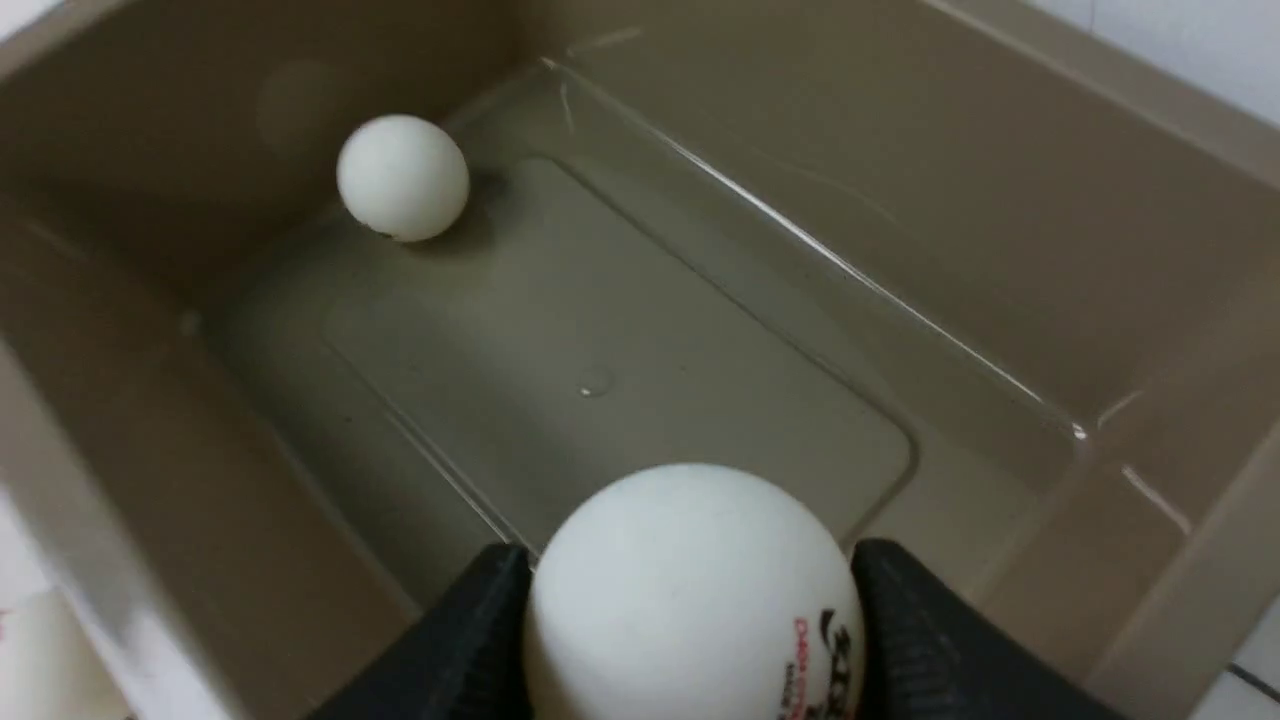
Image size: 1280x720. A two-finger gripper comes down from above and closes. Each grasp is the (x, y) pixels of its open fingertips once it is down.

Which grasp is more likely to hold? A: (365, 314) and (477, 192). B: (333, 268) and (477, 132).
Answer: B

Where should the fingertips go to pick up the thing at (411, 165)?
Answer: [[355, 271], [472, 138]]

